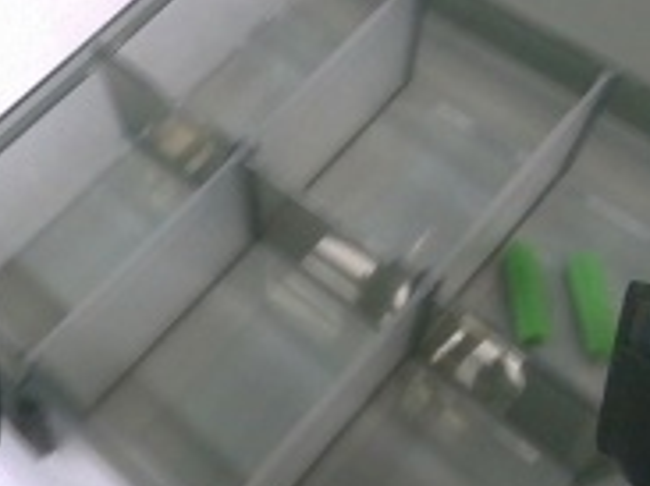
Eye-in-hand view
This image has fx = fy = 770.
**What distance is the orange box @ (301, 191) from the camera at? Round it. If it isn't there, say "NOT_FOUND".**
NOT_FOUND

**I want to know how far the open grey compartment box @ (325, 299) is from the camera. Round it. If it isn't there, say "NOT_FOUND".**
8 inches.

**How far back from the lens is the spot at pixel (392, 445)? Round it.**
7 inches.

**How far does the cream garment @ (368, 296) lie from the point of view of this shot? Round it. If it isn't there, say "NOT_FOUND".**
NOT_FOUND

